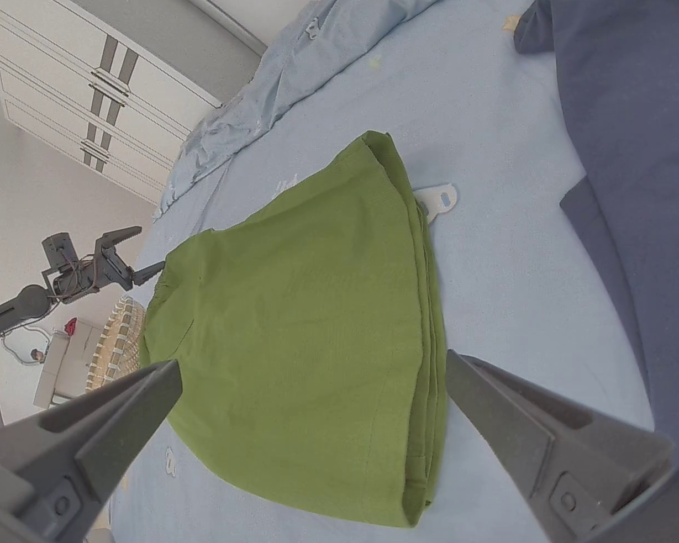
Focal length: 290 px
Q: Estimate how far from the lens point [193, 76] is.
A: 101.3 cm.
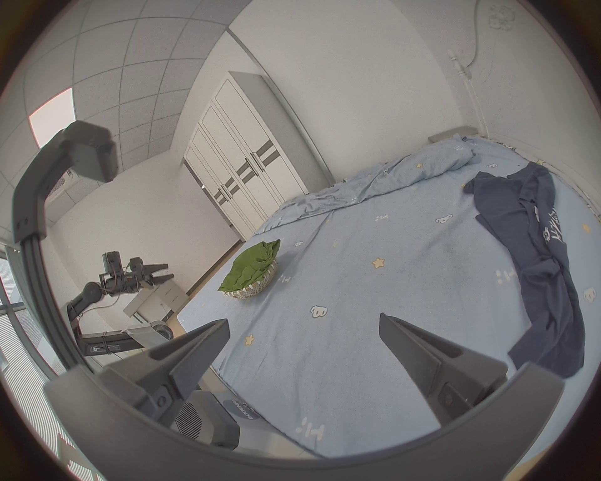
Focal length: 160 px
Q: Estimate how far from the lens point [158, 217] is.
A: 257.4 cm.
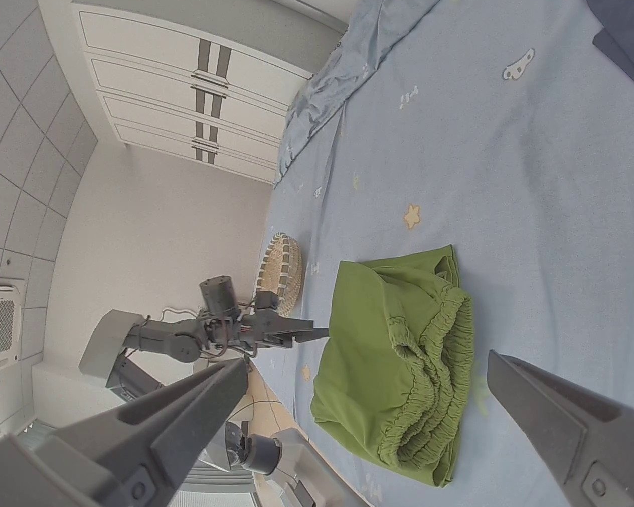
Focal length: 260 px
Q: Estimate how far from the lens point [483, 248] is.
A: 22.9 cm.
